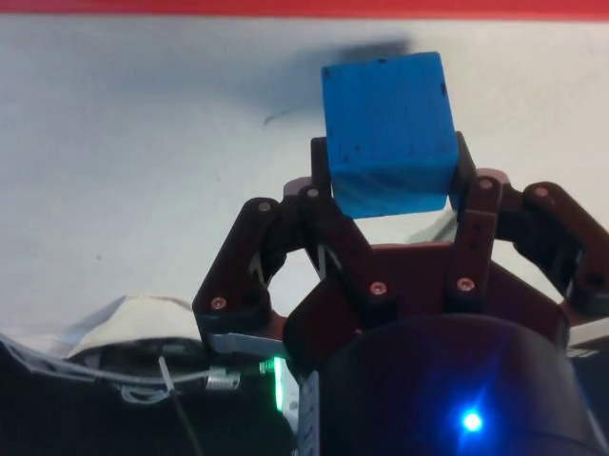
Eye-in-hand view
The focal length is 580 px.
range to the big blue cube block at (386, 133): 9in
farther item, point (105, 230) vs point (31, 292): point (31, 292)
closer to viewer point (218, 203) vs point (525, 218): point (525, 218)
